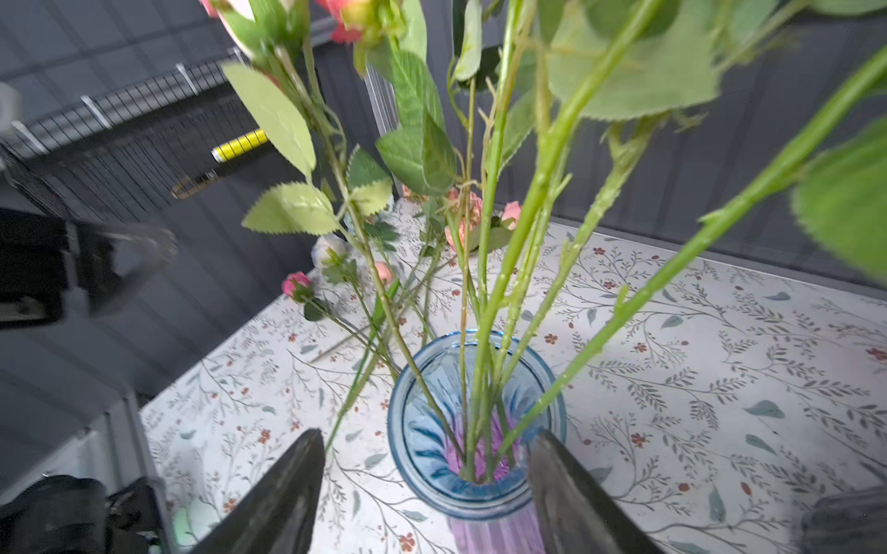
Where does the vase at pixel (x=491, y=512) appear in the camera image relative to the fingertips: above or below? below
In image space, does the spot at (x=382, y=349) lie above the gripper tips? yes
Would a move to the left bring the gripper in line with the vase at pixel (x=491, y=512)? no
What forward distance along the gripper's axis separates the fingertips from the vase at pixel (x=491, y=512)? 19 mm
